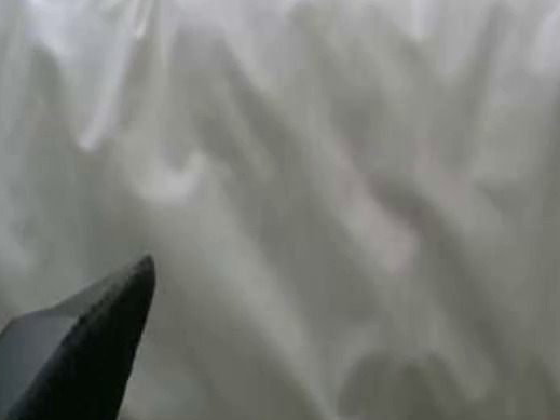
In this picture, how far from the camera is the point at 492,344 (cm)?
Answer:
I'd estimate 15.2 cm.
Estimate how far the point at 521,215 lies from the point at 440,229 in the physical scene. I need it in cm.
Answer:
I get 2.3 cm.
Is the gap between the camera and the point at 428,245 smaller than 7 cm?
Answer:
No.
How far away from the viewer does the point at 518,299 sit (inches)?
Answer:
It's 5.8 in away.
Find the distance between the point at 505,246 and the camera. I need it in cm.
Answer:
About 14.7 cm.
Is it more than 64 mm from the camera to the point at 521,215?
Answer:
Yes.
